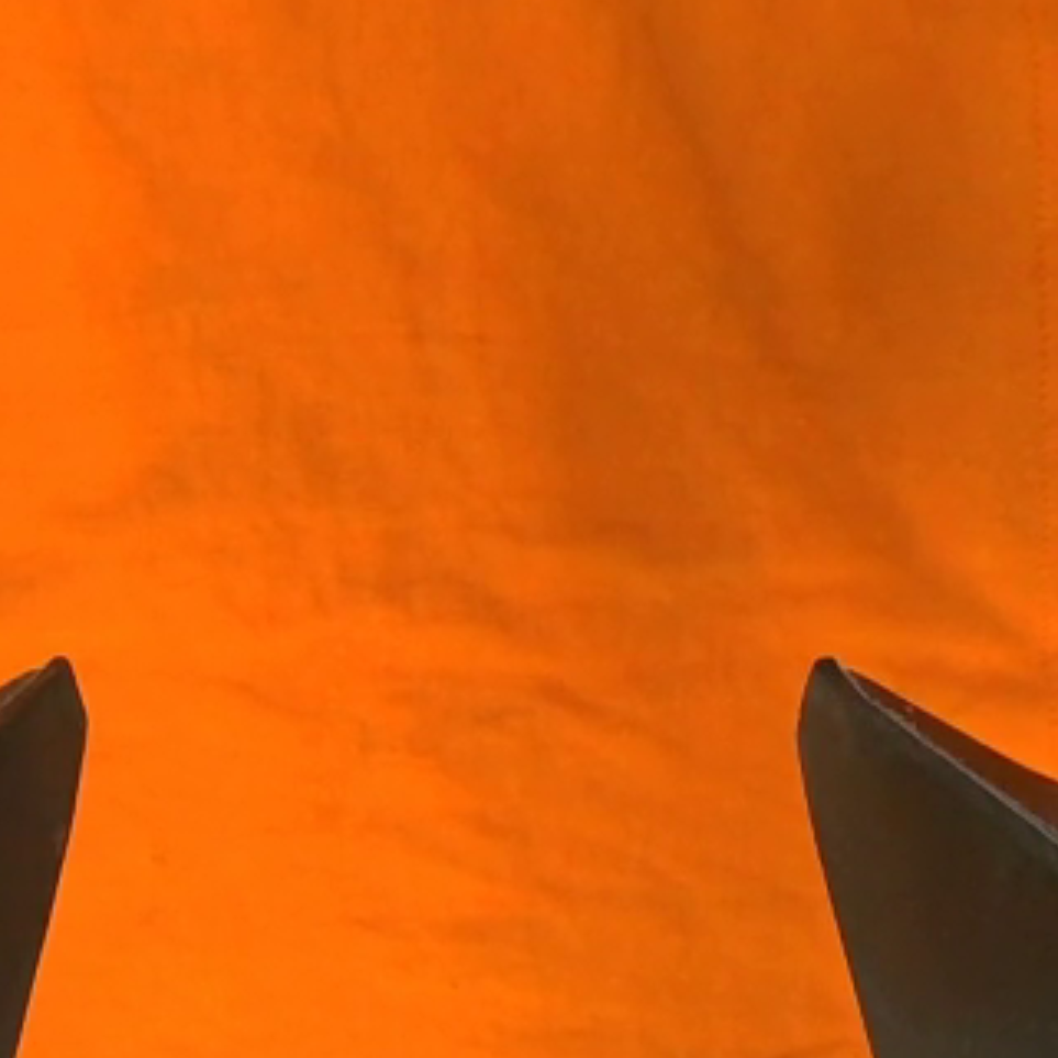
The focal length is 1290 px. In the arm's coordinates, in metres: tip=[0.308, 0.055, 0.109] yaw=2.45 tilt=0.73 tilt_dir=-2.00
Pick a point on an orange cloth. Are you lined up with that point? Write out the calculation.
Orange cloth: at (440, 255)
Where the gripper would land if it went straight down: (556, 554)
Offset right in the picture ≈ -0.021 m
Offset up in the picture ≈ 0.055 m
Picture right, in the arm's axes = (cos(yaw), sin(yaw)) = (cos(2.45), sin(2.45)) = (-0.770, 0.638)
Picture up, in the arm's axes = (-sin(yaw), cos(yaw)) = (-0.638, -0.770)
Move = offset right × picture right + offset up × picture up = -0.021 × (-0.770, 0.638) + 0.055 × (-0.638, -0.770) = (-0.019, -0.056) m
Target = tip + move = (0.308, 0.055) + (-0.019, -0.056) = (0.289, -0.001) m
Length of the move = √((-0.019)² + (-0.056)²) = 0.059 m
Lined up (within 0.02 m)? 0.059 ≥ 0.02, so no
